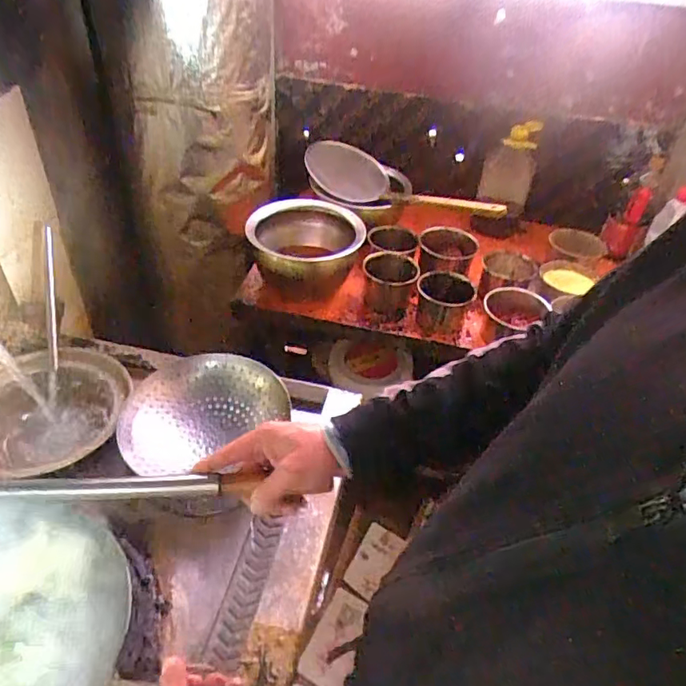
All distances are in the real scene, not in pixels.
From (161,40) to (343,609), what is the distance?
1412 mm

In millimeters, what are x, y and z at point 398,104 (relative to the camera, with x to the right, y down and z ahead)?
(178, -764, 1719)

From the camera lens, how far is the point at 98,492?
528mm

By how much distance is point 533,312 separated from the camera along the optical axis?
1.280 metres

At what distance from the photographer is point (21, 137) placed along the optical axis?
1.137 meters

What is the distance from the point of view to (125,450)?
0.877 meters

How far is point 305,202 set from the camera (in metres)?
1.361

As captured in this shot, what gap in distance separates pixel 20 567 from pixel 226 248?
3.209 ft

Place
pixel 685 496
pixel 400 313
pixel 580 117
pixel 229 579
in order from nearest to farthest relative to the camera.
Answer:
pixel 685 496 → pixel 229 579 → pixel 400 313 → pixel 580 117

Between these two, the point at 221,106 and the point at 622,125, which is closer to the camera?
the point at 221,106

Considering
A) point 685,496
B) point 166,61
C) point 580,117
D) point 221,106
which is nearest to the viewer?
point 685,496

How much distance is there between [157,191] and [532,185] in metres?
1.072

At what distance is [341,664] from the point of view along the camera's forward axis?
52.04 inches

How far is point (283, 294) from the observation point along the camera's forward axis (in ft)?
4.452

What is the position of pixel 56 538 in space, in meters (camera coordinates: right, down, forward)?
(-0.399, 0.272, 0.746)

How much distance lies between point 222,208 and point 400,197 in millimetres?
470

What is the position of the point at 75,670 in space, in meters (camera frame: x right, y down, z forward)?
(-0.276, 0.338, 0.555)

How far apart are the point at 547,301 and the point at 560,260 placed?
19.8 cm

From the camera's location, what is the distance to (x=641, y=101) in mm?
1548

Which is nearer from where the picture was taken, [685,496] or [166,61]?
[685,496]

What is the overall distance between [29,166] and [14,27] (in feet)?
1.079

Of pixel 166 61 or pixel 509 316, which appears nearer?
pixel 166 61

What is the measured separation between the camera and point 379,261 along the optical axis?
4.464 feet
